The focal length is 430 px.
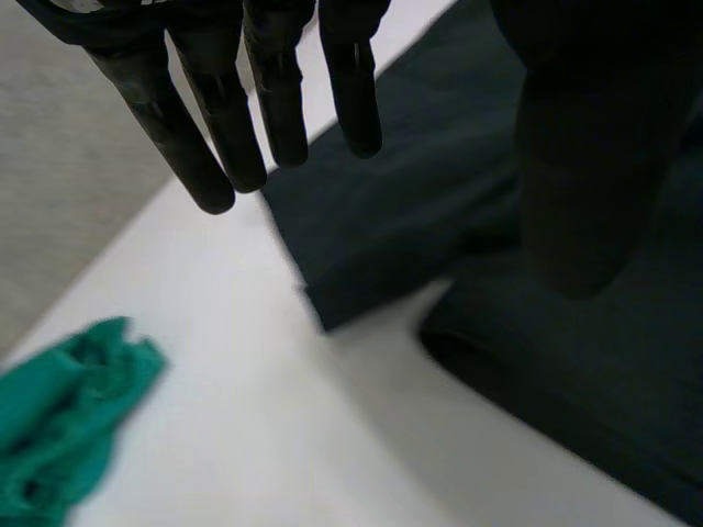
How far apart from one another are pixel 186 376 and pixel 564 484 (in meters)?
0.30

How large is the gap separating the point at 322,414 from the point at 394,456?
5.8cm

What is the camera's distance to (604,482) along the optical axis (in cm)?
18.1

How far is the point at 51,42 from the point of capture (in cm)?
53.2

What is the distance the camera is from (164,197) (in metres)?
0.64

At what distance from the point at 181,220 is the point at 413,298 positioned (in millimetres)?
389

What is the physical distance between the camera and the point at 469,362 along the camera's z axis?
0.24m

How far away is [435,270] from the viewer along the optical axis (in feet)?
0.92

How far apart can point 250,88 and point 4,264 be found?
1.434ft

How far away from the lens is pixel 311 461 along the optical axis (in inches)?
10.18

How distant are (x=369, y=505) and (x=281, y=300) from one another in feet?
0.58

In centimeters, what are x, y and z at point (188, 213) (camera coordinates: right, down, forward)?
(-21.4, -7.0, 56.0)

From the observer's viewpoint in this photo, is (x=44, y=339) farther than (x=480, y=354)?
Yes

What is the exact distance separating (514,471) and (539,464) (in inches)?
0.47

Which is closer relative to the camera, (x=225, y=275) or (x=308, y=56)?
(x=225, y=275)

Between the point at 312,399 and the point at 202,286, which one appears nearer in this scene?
the point at 312,399

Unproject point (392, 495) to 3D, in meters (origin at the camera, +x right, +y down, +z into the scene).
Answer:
(0.021, 0.119, 0.223)

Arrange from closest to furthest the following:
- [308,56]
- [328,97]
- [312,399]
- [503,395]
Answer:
1. [503,395]
2. [312,399]
3. [328,97]
4. [308,56]

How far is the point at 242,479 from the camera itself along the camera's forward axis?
27.8 centimetres

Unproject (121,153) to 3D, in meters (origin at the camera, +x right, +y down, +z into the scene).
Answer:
(-0.334, -0.165, 0.619)

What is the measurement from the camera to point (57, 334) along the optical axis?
1.890 ft

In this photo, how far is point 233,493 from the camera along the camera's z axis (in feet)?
0.91

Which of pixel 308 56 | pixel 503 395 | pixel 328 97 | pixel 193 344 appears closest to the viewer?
pixel 503 395
